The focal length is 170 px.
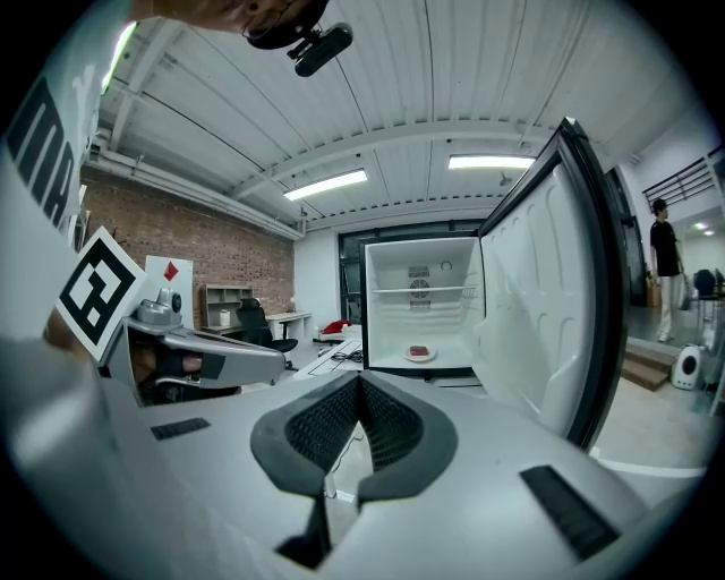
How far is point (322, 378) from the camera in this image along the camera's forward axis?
0.095 m

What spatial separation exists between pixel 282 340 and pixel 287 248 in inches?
94.49

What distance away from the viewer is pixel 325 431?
6.8cm

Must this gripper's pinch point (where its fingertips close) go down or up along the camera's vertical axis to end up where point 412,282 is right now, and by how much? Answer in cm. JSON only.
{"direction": "up", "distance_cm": 7.1}

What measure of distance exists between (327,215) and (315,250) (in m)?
0.884

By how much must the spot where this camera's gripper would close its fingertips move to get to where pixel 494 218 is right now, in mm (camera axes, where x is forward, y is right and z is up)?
(225, 326, 217)

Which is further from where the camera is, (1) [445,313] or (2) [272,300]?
(2) [272,300]

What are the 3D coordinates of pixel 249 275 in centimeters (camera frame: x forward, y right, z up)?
(287.5, -207.9, 20.7)

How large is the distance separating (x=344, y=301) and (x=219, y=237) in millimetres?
2890

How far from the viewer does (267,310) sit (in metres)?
3.234

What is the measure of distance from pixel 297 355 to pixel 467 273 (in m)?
3.251

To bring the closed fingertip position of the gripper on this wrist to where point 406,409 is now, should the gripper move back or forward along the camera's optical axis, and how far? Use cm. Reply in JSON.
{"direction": "back", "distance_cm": 4.5}

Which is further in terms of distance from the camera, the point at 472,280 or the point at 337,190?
the point at 337,190

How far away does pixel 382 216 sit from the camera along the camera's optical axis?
3512 mm

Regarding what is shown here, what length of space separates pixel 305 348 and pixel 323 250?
7.306ft

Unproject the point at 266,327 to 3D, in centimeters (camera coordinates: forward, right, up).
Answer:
(227.0, -136.7, -59.8)

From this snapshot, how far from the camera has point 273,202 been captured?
2849 millimetres

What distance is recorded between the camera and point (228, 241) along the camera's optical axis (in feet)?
7.986

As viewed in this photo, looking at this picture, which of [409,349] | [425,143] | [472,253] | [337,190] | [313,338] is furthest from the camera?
[313,338]

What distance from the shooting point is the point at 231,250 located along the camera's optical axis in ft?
8.215

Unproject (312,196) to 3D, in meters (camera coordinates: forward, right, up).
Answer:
(2.894, -0.903, 1.676)

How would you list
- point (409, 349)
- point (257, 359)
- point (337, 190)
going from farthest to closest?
point (337, 190)
point (409, 349)
point (257, 359)

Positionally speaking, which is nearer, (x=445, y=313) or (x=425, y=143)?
(x=445, y=313)

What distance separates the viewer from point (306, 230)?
4005mm

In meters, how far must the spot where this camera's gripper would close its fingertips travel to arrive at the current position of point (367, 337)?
0.468

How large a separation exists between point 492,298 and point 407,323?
0.388 m

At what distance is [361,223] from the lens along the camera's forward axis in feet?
12.174
